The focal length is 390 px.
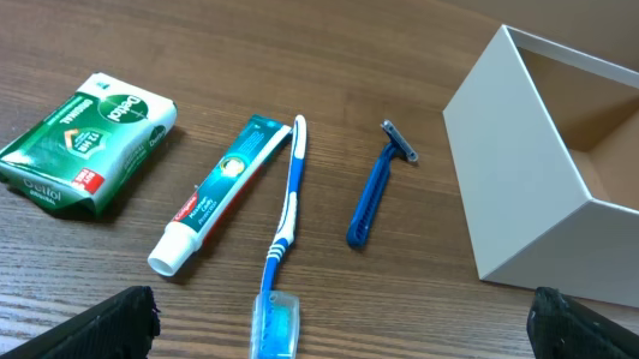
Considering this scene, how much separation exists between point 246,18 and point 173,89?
0.439ft

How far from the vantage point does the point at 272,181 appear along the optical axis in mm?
277

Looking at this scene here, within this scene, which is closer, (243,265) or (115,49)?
(243,265)

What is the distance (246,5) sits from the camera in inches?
16.13

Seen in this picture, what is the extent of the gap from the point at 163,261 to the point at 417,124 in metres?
0.25

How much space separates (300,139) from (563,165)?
0.572ft

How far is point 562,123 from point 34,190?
43.9cm

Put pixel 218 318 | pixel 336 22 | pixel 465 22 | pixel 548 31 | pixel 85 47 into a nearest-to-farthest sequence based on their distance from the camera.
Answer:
pixel 218 318 → pixel 85 47 → pixel 336 22 → pixel 465 22 → pixel 548 31

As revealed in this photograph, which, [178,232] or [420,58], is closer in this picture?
[178,232]

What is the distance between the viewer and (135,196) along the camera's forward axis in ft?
0.80

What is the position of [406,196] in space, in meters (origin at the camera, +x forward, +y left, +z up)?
(0.303, -0.068, -0.013)

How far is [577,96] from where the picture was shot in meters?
0.35

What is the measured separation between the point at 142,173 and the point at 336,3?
12.98 inches

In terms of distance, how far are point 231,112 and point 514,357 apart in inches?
10.34

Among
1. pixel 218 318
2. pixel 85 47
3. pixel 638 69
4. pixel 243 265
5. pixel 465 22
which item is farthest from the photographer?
pixel 638 69

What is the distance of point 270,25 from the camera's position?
1.305 ft

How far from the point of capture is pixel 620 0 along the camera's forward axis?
22.15 inches

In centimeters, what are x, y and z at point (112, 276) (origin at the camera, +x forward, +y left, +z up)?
(21.1, 10.8, -5.1)

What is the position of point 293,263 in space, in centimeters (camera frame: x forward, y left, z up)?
(24.3, 1.5, -5.1)

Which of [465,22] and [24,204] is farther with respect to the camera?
[465,22]

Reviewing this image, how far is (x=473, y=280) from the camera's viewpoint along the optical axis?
0.27 m

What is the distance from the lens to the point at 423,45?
465 millimetres

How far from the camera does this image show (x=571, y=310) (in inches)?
3.01
